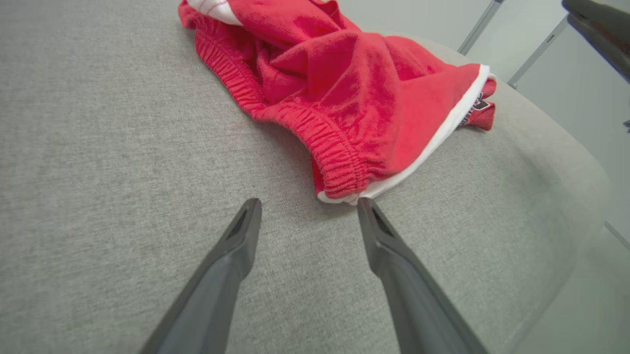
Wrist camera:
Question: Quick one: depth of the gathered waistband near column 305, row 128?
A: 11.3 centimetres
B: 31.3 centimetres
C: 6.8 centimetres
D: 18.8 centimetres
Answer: A: 11.3 centimetres

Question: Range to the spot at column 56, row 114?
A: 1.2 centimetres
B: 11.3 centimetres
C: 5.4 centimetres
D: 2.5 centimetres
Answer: B: 11.3 centimetres

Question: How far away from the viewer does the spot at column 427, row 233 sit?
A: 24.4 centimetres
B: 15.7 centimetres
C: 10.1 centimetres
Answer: B: 15.7 centimetres

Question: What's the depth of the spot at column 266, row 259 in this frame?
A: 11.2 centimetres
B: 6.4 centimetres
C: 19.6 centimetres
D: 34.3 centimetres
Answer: A: 11.2 centimetres

